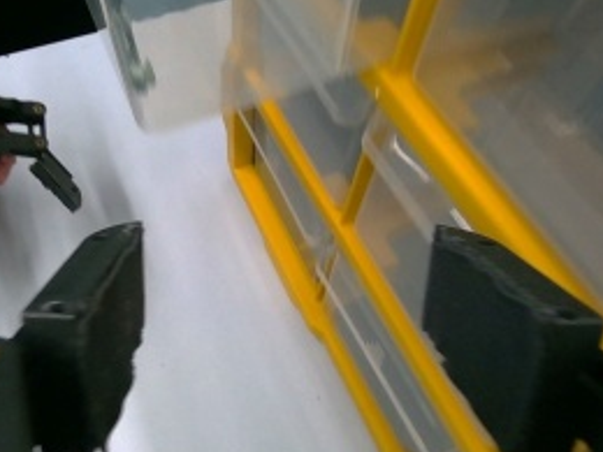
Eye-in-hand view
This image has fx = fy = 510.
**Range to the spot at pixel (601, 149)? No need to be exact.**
5 in.

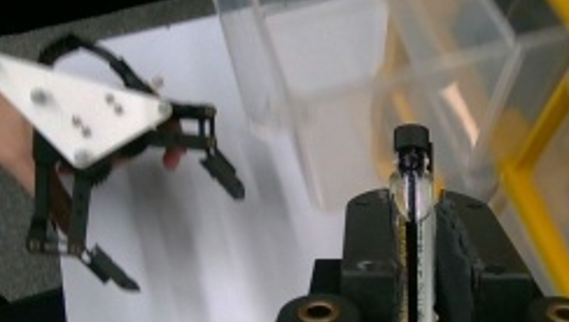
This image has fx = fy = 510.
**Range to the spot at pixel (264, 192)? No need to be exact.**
18 in.

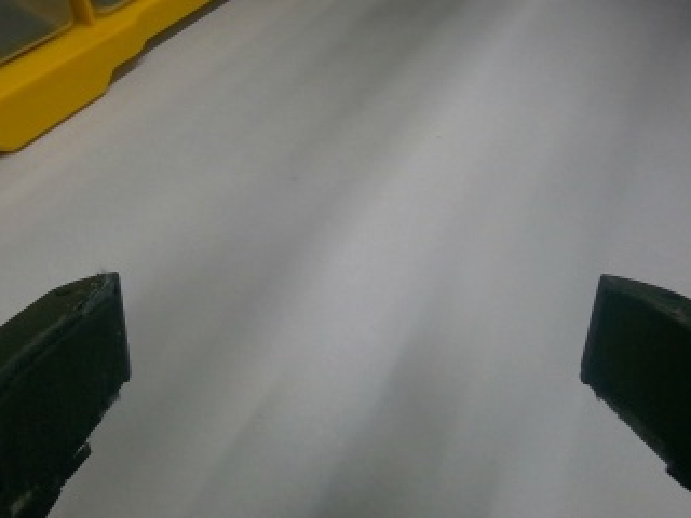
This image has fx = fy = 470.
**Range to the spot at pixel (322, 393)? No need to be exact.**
6 in.

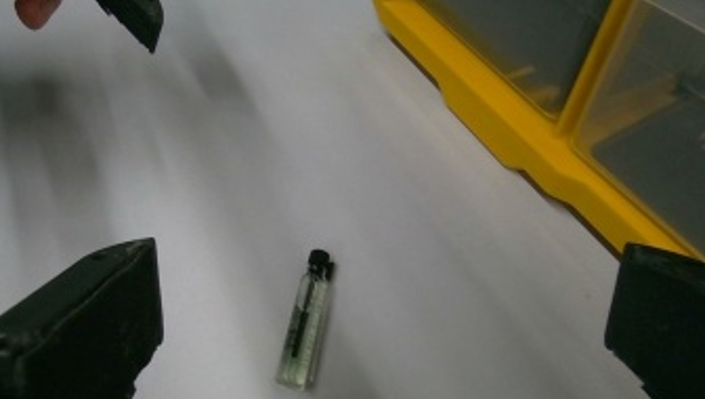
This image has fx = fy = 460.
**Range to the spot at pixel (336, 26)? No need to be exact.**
11 in.

